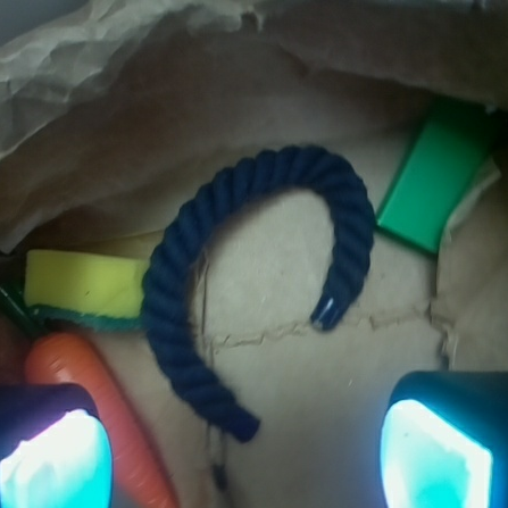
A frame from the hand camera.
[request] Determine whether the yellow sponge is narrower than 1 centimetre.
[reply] no
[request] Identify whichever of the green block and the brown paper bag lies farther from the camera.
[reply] When the green block and the brown paper bag are compared by camera distance, the farther is the green block.
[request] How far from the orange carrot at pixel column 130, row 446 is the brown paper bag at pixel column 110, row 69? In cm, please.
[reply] The straight-line distance between the brown paper bag and the orange carrot is 14 centimetres.
